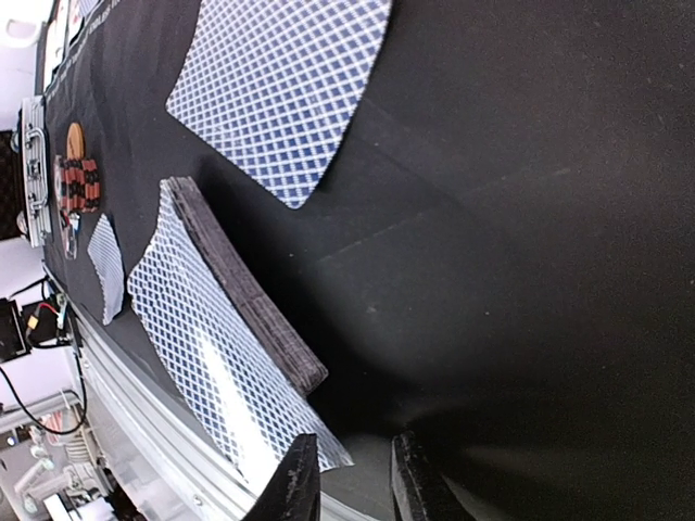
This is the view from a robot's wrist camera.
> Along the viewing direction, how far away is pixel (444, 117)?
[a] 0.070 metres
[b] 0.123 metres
[a] 0.070 metres
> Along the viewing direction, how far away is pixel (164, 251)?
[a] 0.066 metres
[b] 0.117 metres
[b] 0.117 metres
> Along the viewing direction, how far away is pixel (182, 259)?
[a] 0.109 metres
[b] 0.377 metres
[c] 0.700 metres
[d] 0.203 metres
[a] 0.109 metres
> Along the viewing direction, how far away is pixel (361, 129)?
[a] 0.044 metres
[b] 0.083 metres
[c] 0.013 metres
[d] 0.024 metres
[b] 0.083 metres
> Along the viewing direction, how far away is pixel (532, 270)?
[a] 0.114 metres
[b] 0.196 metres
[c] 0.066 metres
[c] 0.066 metres
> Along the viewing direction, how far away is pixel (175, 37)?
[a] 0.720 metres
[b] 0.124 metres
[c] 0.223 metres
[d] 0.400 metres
[b] 0.124 metres
